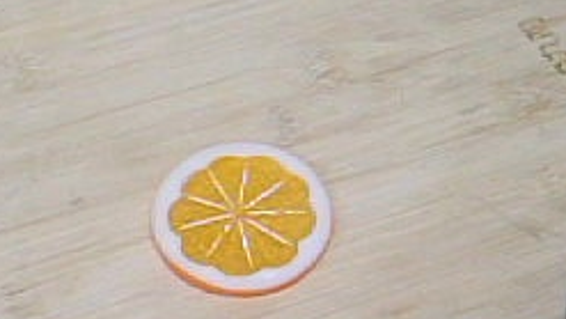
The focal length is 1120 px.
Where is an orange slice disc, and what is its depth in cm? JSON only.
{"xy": [239, 219], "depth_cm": 35.1}
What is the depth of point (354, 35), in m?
0.41
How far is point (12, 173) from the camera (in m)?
0.37
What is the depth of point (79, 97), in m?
0.39
